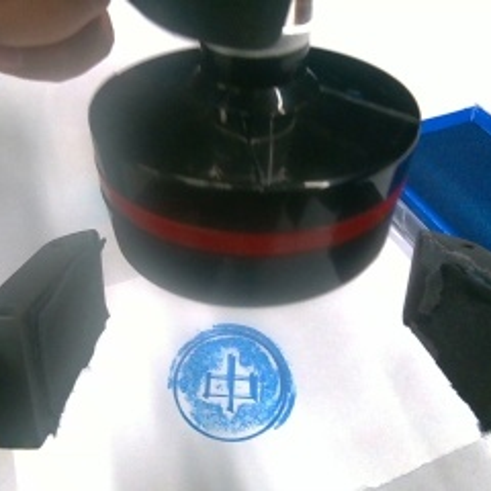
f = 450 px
Can the hand, opened 0.073 metres, get around the round blue imprint?
(1) No
(2) Yes
(2)

What distance separates the round blue imprint from the camera?
(1) 0.156 metres
(2) 0.087 metres
(1)

